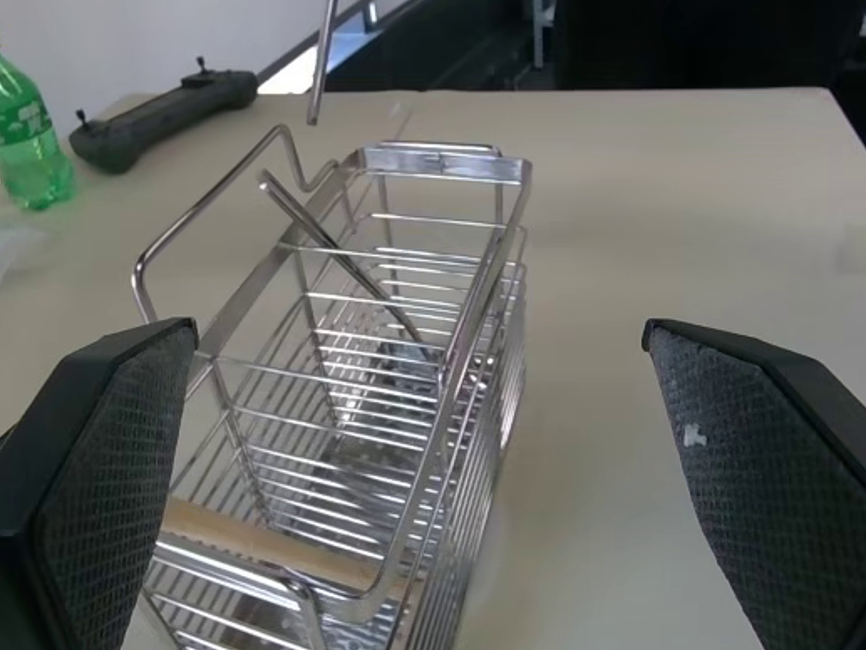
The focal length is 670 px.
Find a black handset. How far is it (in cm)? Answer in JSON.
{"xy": [168, 113], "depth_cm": 71.9}
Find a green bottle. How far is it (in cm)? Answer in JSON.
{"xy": [14, 119], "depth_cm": 58.4}
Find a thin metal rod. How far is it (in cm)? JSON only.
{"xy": [310, 226], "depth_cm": 25.6}
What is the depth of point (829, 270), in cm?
40.5
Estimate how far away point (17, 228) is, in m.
0.60
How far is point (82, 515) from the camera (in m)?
0.07
